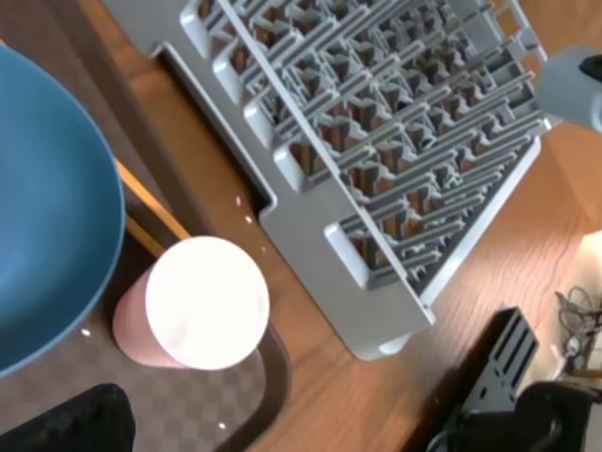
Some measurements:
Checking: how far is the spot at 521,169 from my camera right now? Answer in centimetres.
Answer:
It's roughly 69 centimetres from the lens.
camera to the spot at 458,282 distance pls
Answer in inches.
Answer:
It's about 24 inches away.
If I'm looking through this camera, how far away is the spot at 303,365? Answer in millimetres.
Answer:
Roughly 451 millimetres from the viewpoint.
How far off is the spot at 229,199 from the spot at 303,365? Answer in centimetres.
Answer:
About 15 centimetres, straight-line.
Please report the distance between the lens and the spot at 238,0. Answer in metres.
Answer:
That's 0.44 metres.
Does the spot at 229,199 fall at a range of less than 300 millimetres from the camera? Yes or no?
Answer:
No.
